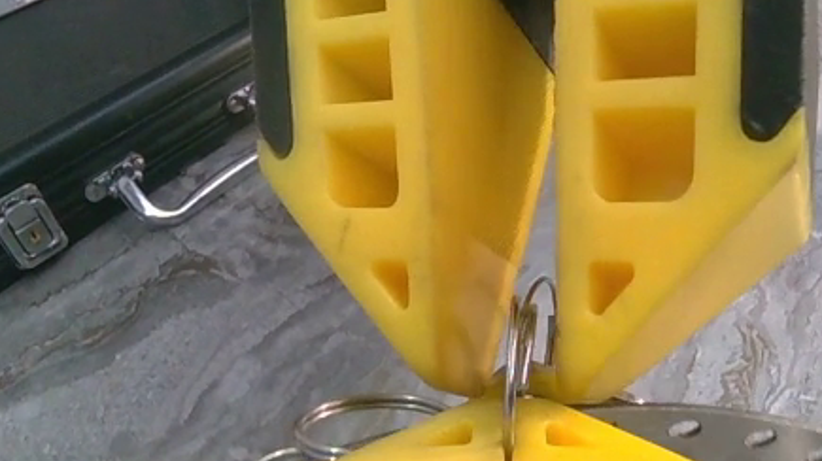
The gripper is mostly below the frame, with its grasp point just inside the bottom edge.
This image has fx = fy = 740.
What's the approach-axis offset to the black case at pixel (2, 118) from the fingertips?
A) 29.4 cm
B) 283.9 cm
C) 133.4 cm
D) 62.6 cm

A) 29.4 cm

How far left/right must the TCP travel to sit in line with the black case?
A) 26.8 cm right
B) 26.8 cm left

B) 26.8 cm left

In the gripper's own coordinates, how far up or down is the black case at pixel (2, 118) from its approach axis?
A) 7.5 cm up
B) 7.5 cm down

B) 7.5 cm down

